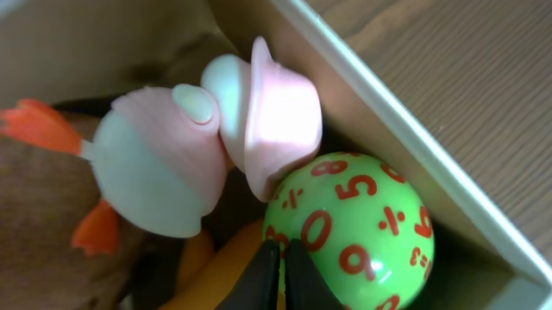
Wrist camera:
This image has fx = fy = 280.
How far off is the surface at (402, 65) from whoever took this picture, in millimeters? 188
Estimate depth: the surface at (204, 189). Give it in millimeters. 107
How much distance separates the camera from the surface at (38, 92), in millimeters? 145
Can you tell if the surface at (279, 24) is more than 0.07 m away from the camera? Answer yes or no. Yes
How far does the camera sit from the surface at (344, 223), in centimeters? 8.3
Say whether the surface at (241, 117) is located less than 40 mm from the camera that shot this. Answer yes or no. No
